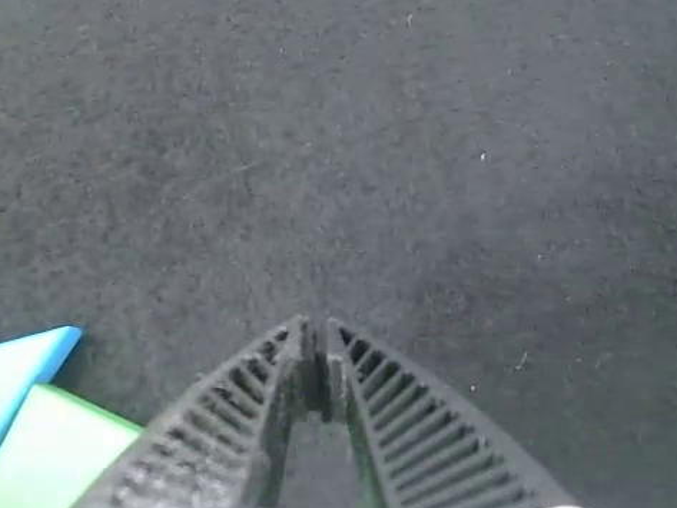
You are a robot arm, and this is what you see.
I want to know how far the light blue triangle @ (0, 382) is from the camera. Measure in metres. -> Approx. 0.171 metres
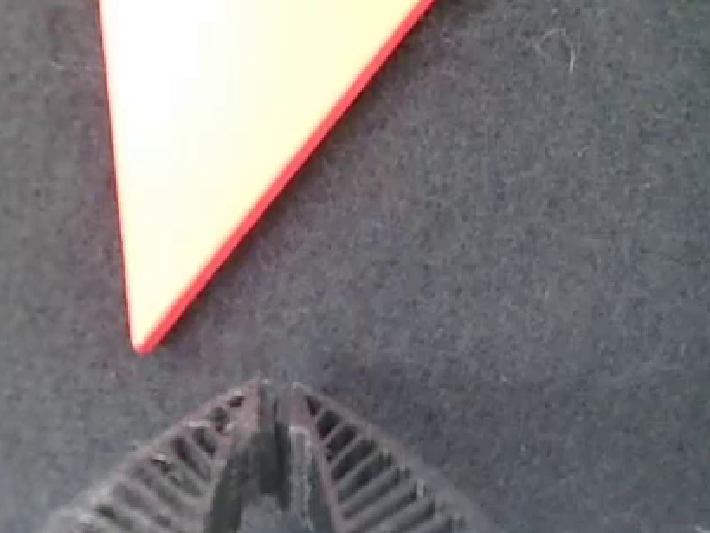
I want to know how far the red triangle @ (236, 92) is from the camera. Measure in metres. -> Approx. 0.132 metres
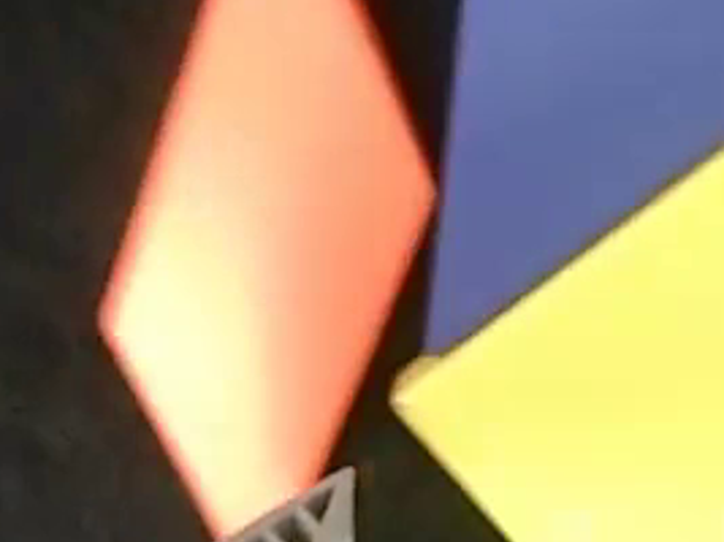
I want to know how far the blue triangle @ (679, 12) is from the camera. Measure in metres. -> Approx. 0.107 metres
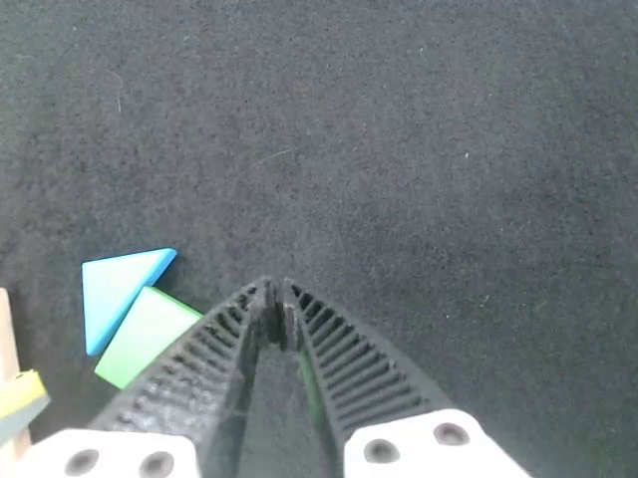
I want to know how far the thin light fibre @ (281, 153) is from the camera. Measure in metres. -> Approx. 0.179 metres
